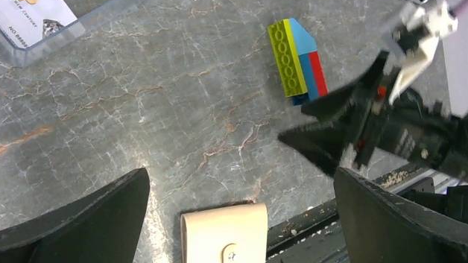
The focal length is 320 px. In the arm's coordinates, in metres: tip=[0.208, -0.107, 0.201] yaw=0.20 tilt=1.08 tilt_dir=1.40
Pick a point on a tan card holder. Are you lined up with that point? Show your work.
Tan card holder: at (223, 232)
Going straight down, the gripper lands at: (127, 167)
Offset right in the image: about 0.098 m
Offset up in the image: about -0.072 m
Image right, in the arm's axes = (cos(yaw), sin(yaw)) = (cos(0.20), sin(0.20)) = (0.980, 0.199)
Image up, in the arm's axes = (-sin(yaw), cos(yaw)) = (-0.199, 0.980)
Move = offset right * image right + offset up * image up = 0.098 * (0.980, 0.199) + (-0.072) * (-0.199, 0.980) = (0.110, -0.051) m
New position = tip + move = (0.208, -0.107) + (0.110, -0.051) = (0.318, -0.158) m
Length of the move = sqrt(0.110^2 + (-0.051)^2) = 0.121 m
Lined up (within 0.02 m)? 0.121 >= 0.02, so no
